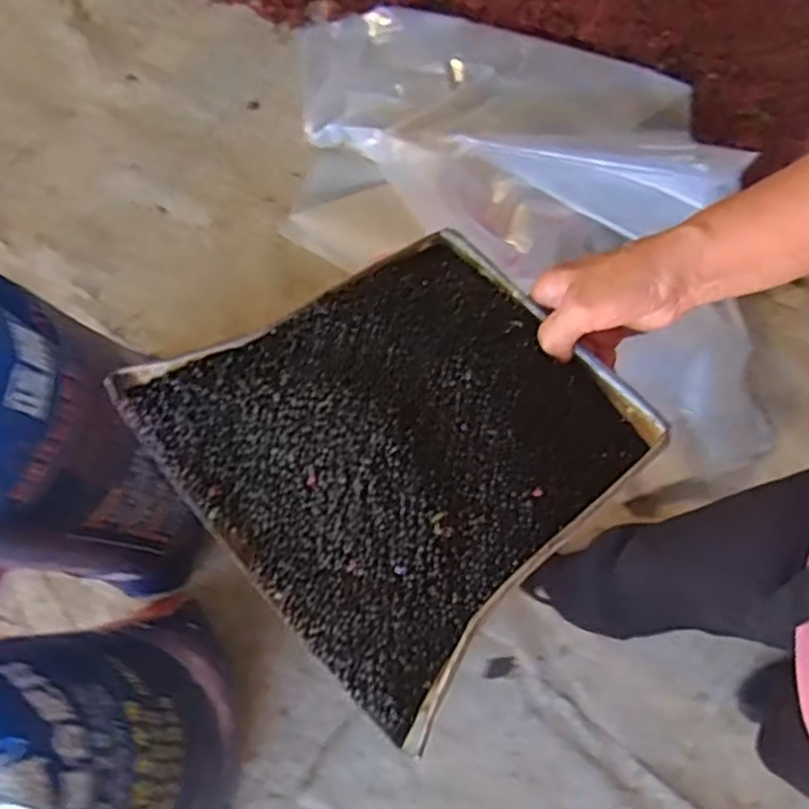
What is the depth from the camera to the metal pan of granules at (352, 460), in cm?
43.9
